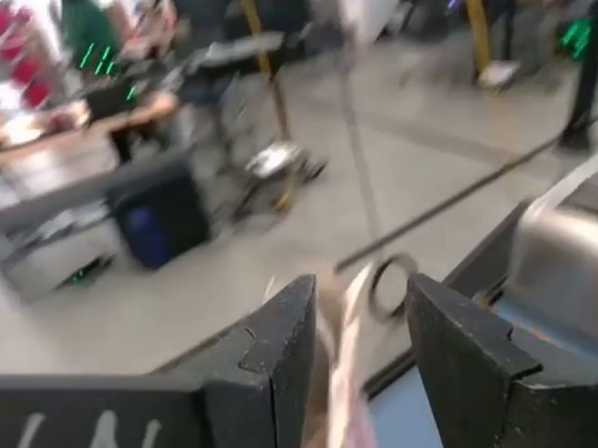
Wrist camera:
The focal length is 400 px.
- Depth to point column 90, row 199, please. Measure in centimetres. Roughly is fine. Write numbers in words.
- Two hundred thirty-two centimetres.
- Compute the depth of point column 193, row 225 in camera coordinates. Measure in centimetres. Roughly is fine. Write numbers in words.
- Two hundred fifty-six centimetres.
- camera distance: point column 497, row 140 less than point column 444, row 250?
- No.
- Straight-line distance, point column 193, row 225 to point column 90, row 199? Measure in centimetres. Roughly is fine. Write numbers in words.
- Fifty-eight centimetres.
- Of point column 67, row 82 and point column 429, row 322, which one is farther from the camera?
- Point column 67, row 82.
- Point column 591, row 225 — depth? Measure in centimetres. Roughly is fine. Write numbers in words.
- Fifty centimetres.
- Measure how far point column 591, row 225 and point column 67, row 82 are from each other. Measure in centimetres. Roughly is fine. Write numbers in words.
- Two hundred fifty-six centimetres.
